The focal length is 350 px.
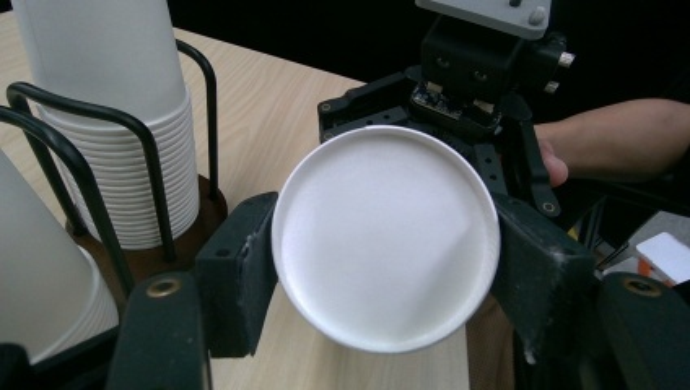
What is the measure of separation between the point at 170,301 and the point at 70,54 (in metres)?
0.150

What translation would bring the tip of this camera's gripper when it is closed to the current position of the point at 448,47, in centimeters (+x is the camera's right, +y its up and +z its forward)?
(4.0, 7.9, 5.7)

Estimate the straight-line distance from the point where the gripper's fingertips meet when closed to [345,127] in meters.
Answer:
0.095

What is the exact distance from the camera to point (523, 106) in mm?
193

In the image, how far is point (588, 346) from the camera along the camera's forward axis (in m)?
0.068

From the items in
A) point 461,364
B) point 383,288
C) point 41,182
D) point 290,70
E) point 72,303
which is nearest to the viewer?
point 383,288

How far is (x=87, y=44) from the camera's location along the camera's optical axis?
0.152m

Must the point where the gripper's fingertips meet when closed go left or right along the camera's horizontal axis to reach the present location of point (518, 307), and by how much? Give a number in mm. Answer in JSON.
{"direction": "right", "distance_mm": 30}

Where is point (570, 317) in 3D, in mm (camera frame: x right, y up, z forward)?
(45, -25, 70)

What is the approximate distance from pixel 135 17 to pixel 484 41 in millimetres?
160

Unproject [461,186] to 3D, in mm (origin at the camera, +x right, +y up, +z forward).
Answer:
(28, 2, 86)

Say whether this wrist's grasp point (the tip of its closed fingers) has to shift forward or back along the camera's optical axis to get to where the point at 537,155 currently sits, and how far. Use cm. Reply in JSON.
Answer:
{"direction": "forward", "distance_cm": 5.5}

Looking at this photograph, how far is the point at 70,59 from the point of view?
0.154m

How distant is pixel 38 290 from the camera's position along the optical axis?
137 millimetres

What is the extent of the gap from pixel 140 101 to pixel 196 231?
0.113 m

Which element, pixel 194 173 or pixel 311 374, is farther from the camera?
pixel 194 173

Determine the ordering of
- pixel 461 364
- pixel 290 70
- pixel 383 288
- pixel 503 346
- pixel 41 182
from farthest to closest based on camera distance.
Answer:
pixel 290 70 > pixel 503 346 > pixel 41 182 > pixel 461 364 > pixel 383 288

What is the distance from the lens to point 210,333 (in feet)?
0.235

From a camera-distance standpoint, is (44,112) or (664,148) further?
(664,148)

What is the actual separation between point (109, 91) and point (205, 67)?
63mm

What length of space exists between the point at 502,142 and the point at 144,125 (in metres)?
0.182

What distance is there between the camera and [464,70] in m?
0.174

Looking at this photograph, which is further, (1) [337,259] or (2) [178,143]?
(2) [178,143]

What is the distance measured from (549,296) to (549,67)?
150 millimetres

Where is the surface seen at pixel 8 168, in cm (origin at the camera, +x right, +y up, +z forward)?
(-11.8, 0.9, 12.3)

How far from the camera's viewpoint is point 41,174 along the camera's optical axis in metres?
0.281

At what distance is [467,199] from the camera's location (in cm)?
8.6
